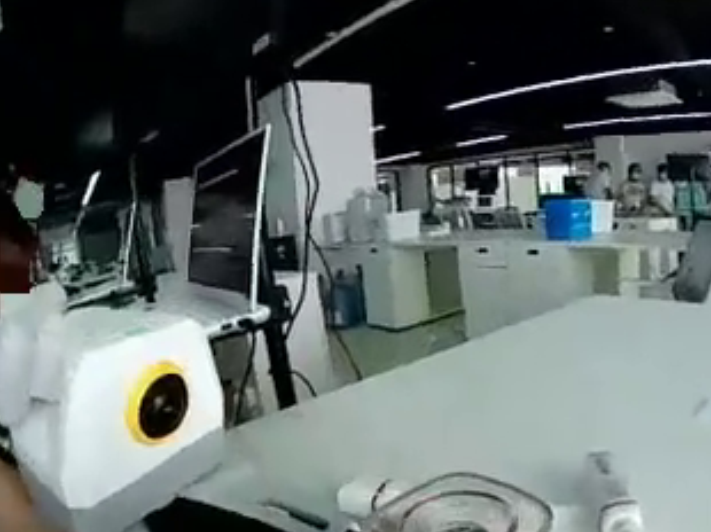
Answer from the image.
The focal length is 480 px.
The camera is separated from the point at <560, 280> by 2.56 metres.
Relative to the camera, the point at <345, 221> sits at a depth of 4.22 metres.
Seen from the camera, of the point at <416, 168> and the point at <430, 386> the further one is the point at <416, 168>.
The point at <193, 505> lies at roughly 0.15 metres from the camera.
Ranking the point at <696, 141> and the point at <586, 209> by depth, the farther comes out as the point at <696, 141>.
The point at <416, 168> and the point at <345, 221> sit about 1.81 metres from each other.
